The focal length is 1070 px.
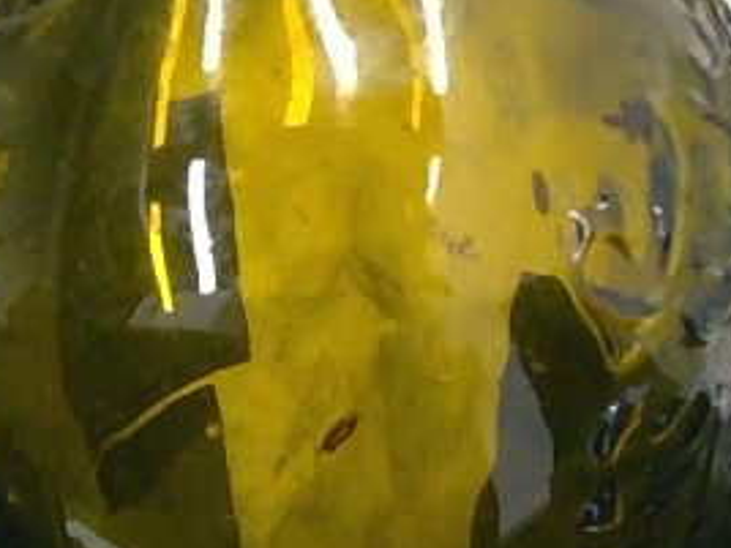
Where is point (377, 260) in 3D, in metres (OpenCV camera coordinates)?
(0.001, -0.001, 0.061)

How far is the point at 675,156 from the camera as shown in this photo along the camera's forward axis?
71 mm

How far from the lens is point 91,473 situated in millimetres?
66

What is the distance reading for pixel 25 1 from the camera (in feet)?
0.224

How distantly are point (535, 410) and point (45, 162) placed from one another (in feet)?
0.110

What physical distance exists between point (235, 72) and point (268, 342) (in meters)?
0.016

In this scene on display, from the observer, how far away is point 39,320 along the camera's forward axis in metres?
0.064

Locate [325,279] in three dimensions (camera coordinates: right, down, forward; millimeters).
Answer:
(-2, 0, 61)

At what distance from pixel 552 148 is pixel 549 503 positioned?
23 mm

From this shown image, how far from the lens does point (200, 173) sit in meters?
0.061

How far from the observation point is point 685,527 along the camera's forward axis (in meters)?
0.081

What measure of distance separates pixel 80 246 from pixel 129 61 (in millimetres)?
11

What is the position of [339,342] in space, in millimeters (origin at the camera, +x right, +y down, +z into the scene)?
(-1, 4, 62)

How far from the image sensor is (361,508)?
6.5 centimetres

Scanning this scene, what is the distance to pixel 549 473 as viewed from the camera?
0.224 ft

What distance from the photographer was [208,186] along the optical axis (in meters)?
0.061
